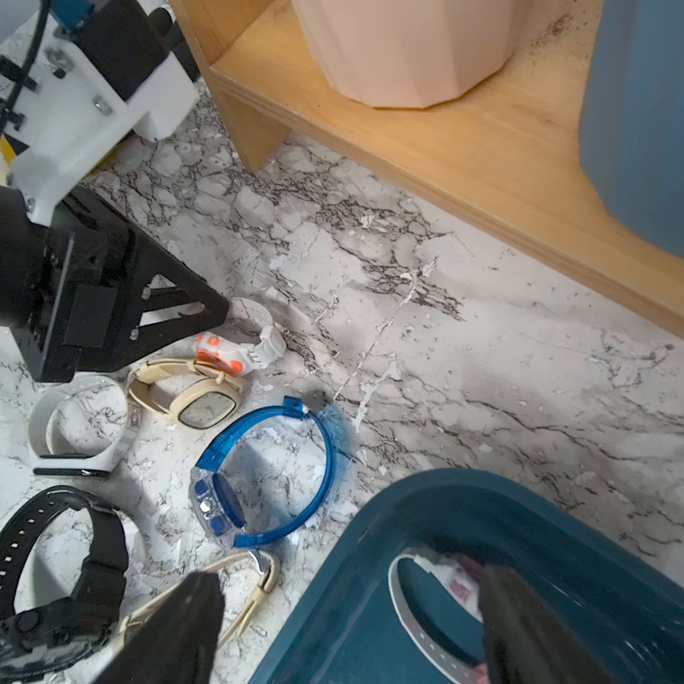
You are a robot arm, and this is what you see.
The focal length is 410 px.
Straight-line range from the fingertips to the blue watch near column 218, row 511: 12.1 centimeters.
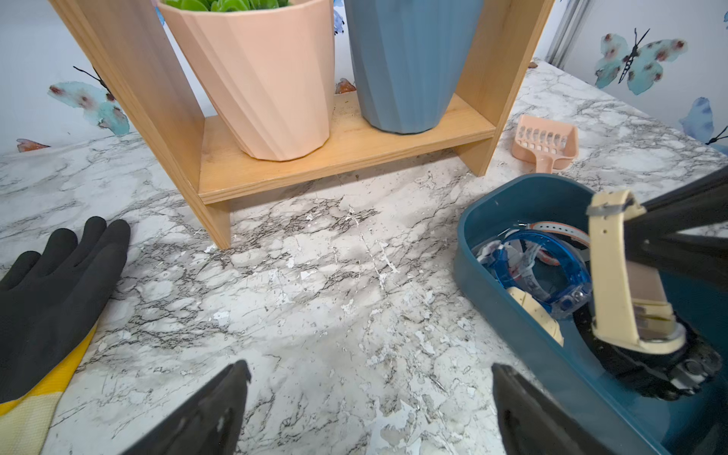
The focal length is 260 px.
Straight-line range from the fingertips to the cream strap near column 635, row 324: 13.6 centimeters.
